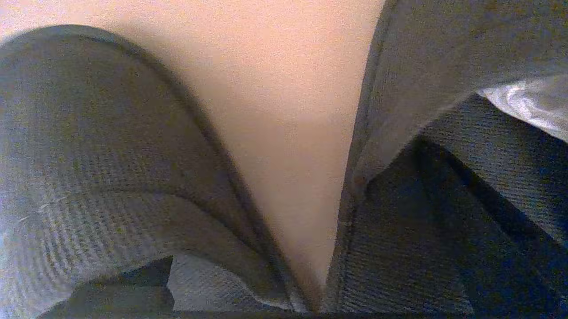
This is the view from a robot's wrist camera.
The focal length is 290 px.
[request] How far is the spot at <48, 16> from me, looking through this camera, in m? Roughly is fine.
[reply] approx. 0.15 m
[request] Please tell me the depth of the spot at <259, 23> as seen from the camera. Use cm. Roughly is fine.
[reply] approx. 14 cm
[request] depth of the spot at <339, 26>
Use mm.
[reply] approx. 133 mm
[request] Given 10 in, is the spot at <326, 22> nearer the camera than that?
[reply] yes
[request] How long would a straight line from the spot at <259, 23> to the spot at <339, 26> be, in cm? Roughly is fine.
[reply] approx. 4 cm
